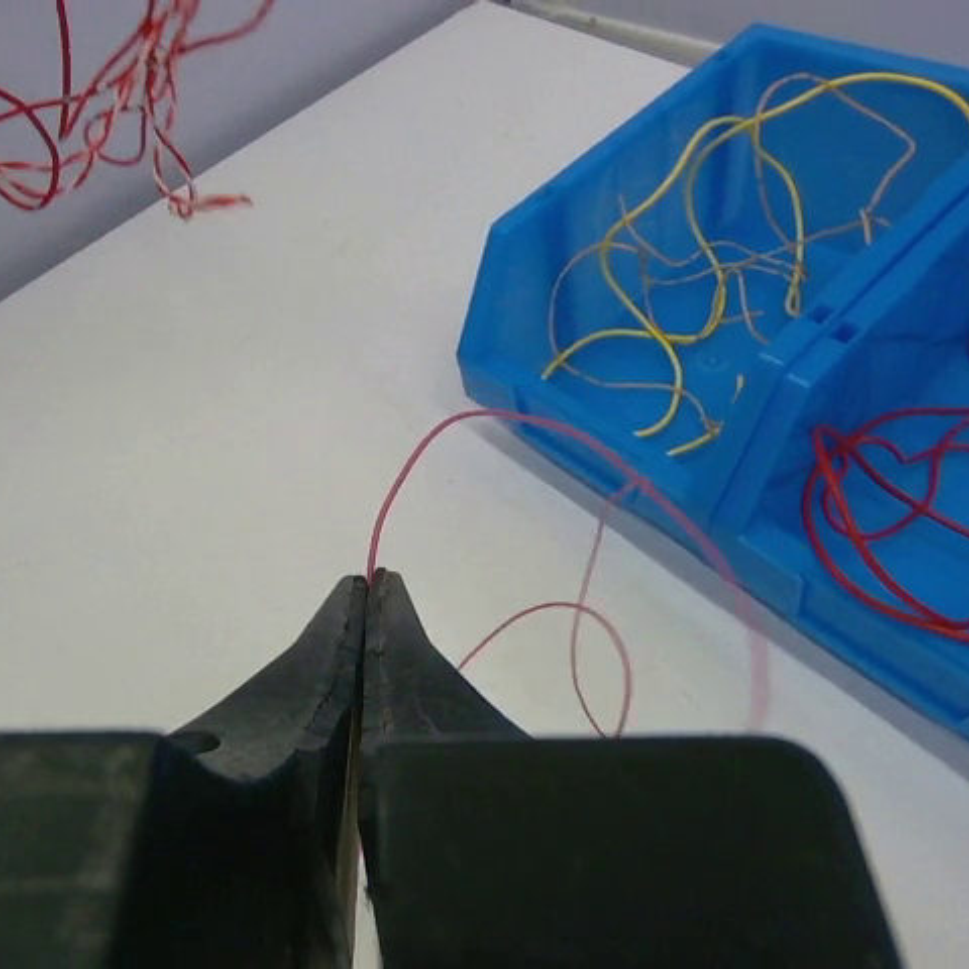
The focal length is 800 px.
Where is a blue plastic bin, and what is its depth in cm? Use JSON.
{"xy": [836, 152], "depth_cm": 41.3}
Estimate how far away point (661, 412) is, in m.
0.417
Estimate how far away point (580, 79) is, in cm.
62.3
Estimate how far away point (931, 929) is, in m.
0.275
